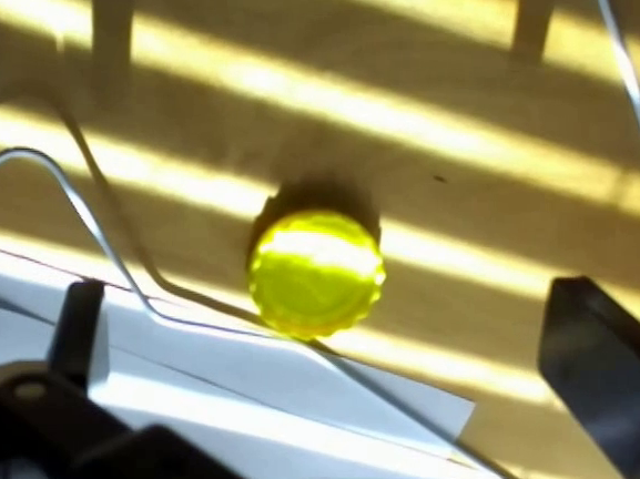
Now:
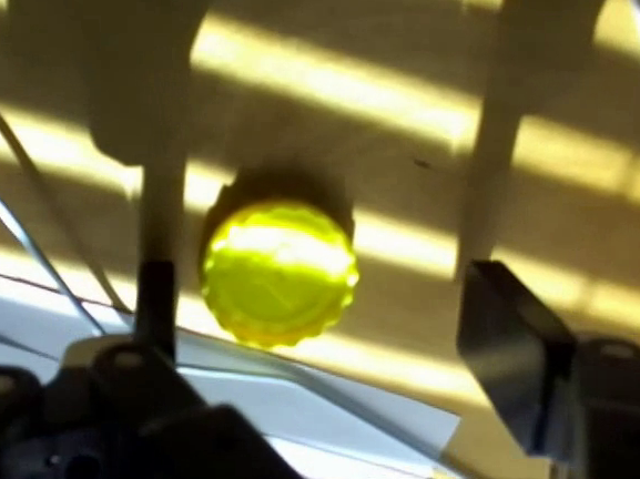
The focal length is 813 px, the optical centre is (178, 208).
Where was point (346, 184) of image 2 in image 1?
[374, 196]
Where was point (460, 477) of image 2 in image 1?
[475, 457]
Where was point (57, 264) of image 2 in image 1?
[126, 264]
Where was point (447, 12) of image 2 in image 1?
[459, 49]
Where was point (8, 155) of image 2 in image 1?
[84, 170]
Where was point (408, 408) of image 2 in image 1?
[428, 395]
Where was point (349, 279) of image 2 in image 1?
[377, 279]
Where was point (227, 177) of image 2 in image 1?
[272, 190]
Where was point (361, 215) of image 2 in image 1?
[386, 223]
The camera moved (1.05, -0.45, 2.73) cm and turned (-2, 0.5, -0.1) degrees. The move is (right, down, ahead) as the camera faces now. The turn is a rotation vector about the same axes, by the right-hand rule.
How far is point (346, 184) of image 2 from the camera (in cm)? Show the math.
Match in image 1: (374, 196)
Lens distortion: small
Corrected for the turn = (374, 196) rotated by (2, -0.5, 0.1) degrees = (367, 168)
Parallax in x = 367 − 346 = 21 px
Pixels from centre = 367 − 178 = 189 px
Depth = (focal length × move right − pixels from centre × move ahead) / parallax = (813 × 1.05 − 189 × 2.73) / 21 = (853.65 − 515.97) / 21 = 337.68 / 21 = 16.1 cm
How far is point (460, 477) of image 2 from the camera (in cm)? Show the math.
Match in image 1: (475, 457)
Lens distortion: small
Corrected for the turn = (475, 457) rotated by (2, -0.5, 0.1) degrees = (464, 426)
Parallax in y = 426 − 477 = -51 px
Pixels from centre = 426 − 208 = 218 px
Depth = (focal length × move down − pixels from centre × move ahead) / parallax = (813 × (-0.45) − 218 × 2.73) / (-51) = (-365.85 − 595.14) / (-51) = -960.99 / (-51) = 18.8 cm
